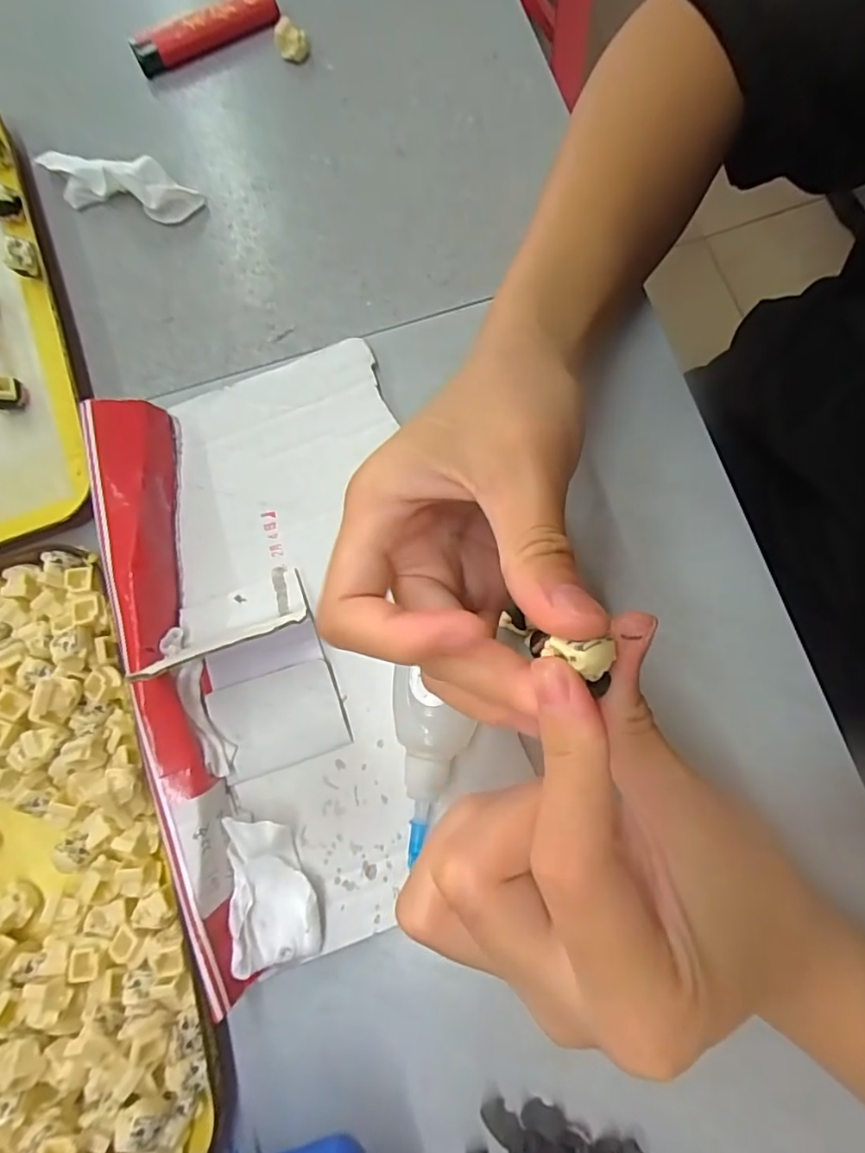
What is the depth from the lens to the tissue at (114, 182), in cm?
27.5
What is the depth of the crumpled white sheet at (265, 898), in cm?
21.2
